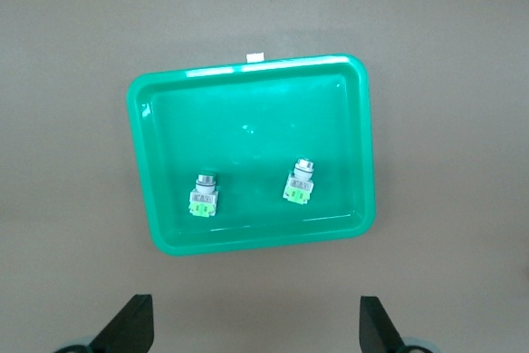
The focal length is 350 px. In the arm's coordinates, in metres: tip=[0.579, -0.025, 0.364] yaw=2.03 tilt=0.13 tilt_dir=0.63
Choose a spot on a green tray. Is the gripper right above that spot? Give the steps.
Green tray: at (239, 122)
Going straight down, the gripper lands at: (267, 160)
Gap right in the picture ~ -0.039 m
Gap up in the picture ~ 0.058 m
Picture right, in the arm's axes = (cos(yaw), sin(yaw)) = (cos(2.03), sin(2.03)) = (-0.443, 0.896)
Picture up, in the arm's axes = (-sin(yaw), cos(yaw)) = (-0.896, -0.443)
Move = gap right * picture right + gap up * picture up = -0.039 * (-0.443, 0.896) + 0.058 * (-0.896, -0.443) = (-0.035, -0.061) m
New position = tip + move = (0.579, -0.025) + (-0.035, -0.061) = (0.544, -0.086) m
Length of the move = sqrt((-0.035)**2 + (-0.061)**2) = 0.070 m
Lined up (within 0.02 m)? 0.070 >= 0.02, so no
